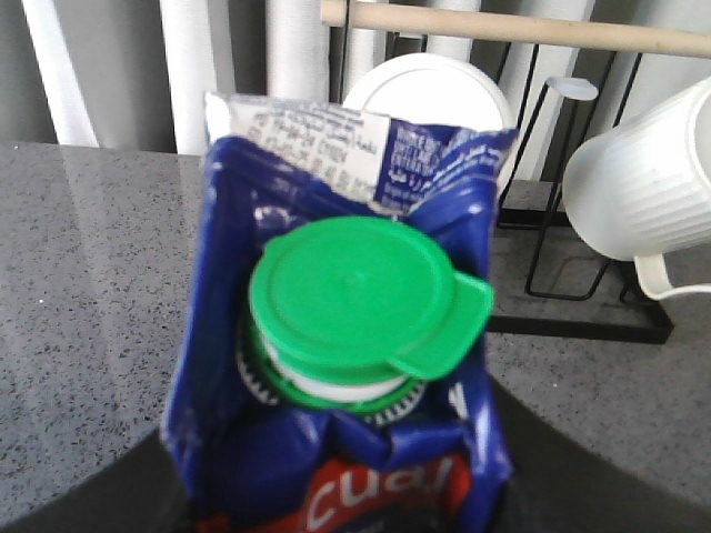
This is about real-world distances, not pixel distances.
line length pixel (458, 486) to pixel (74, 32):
475 mm.
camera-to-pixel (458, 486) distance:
82 mm.
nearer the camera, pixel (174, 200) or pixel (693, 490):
Pixel (693, 490).
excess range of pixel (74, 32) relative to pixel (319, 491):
358 mm.
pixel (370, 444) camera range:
77 mm.
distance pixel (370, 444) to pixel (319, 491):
11 mm.
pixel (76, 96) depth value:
473 mm.
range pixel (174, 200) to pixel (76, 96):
135 mm.
